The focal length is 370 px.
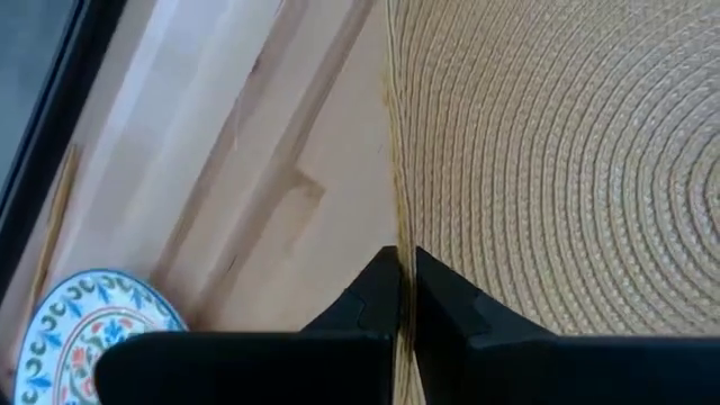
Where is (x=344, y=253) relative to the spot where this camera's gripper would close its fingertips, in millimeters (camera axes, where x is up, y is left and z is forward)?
(-7, 20, 86)

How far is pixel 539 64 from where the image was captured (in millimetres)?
162

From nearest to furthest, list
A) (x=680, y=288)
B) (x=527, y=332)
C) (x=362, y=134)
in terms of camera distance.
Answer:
(x=527, y=332)
(x=680, y=288)
(x=362, y=134)

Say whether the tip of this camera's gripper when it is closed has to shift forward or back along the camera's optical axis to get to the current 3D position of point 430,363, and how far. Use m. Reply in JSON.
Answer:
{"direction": "back", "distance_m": 0.025}

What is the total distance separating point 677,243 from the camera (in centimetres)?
14.1

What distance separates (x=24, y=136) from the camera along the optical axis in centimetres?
28.2

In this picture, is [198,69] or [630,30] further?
[198,69]

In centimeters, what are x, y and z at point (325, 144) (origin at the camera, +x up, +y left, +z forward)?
(3.4, 2.1, 20.3)

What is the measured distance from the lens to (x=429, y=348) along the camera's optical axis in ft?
0.278

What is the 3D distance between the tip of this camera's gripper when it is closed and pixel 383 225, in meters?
0.079

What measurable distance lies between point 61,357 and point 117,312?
0.233ft

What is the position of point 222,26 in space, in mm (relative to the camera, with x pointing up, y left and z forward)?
(117, 92, 236)

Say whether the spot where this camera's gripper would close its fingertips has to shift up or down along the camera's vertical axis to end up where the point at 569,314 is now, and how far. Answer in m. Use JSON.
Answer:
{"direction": "down", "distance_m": 0.027}

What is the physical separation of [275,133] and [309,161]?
0.030m

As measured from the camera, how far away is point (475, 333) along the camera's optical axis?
0.204ft

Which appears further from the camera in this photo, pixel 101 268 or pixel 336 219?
pixel 101 268

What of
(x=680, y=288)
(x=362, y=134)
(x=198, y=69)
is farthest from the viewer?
(x=198, y=69)

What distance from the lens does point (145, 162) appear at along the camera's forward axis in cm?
25.7

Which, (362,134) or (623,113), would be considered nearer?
(623,113)

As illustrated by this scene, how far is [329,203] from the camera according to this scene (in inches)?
7.92

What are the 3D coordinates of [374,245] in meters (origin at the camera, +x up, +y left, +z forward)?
(-0.021, -0.006, 0.189)

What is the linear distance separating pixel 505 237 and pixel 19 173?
14.25 inches

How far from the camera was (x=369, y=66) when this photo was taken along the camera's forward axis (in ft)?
0.641

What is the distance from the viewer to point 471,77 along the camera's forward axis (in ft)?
0.568

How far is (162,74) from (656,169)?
0.957 feet

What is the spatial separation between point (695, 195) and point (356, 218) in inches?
5.65
